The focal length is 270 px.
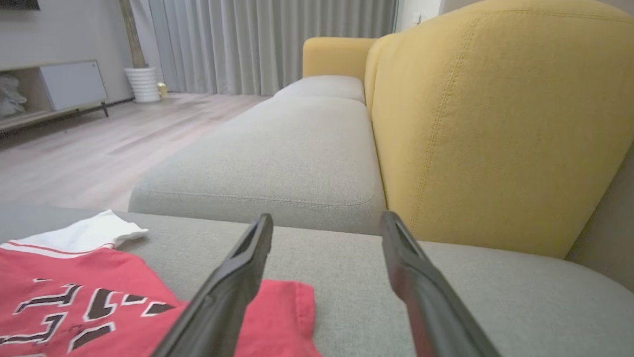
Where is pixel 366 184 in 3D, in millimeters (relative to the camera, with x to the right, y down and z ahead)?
(109, 13, 580)

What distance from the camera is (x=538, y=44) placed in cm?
32.4

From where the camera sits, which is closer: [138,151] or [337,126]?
[337,126]

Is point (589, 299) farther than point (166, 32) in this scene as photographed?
No

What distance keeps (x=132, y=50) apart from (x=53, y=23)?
72.3 centimetres

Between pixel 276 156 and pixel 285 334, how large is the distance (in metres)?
0.492

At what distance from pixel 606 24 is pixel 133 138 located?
236.9 centimetres

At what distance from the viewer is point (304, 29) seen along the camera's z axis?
3.334m

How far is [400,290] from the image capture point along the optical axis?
0.083 metres

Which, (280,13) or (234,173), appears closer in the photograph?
(234,173)

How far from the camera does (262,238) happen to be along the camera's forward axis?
9.6 centimetres

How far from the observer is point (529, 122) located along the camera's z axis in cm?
34.9

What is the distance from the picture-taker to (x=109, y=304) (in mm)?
203

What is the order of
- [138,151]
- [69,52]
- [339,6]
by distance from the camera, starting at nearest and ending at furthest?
[138,151] → [69,52] → [339,6]

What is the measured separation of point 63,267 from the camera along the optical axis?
0.271m

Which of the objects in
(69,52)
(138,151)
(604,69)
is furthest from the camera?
(69,52)

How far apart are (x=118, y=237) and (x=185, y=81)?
13.179ft

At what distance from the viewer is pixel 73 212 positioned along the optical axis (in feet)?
1.403

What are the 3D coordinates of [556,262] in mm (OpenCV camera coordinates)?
(329, 115, 344)

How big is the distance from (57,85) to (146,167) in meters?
1.336

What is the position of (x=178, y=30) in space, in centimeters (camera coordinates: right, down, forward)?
(-175.4, -186.5, 350.9)

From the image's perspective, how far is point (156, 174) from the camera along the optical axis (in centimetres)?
59.5

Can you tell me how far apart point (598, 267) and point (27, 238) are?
0.831m
